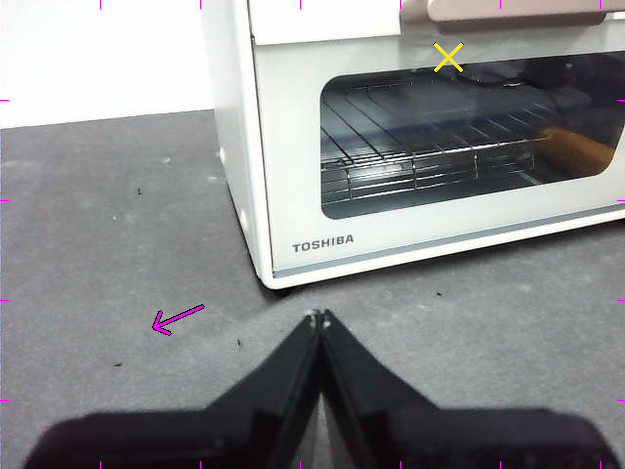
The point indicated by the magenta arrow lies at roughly 30.0 cm from the camera.
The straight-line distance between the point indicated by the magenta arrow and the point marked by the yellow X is 25.1 cm.
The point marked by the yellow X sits 25.2 cm from the camera.
